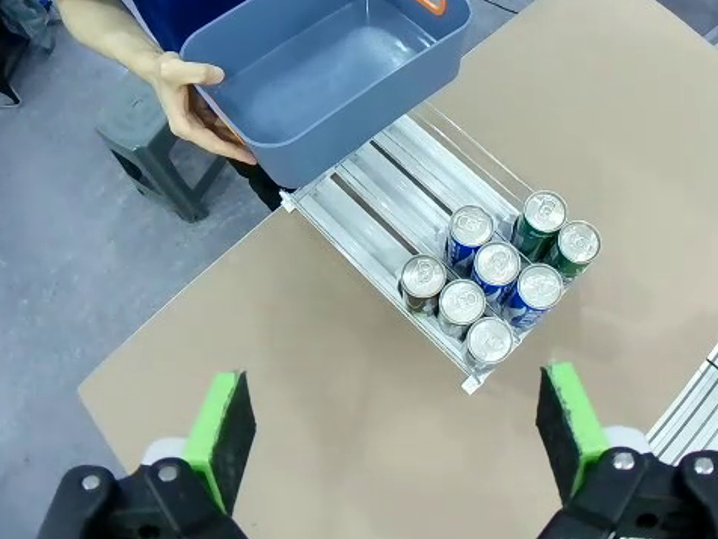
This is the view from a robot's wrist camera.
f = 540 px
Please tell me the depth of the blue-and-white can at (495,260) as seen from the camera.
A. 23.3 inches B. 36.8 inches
A
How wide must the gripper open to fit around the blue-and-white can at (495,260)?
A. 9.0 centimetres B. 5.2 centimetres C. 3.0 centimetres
B
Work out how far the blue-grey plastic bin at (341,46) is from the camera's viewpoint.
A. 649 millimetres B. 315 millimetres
A
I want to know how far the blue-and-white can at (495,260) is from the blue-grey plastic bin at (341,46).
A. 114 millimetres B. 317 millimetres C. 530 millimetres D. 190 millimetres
B
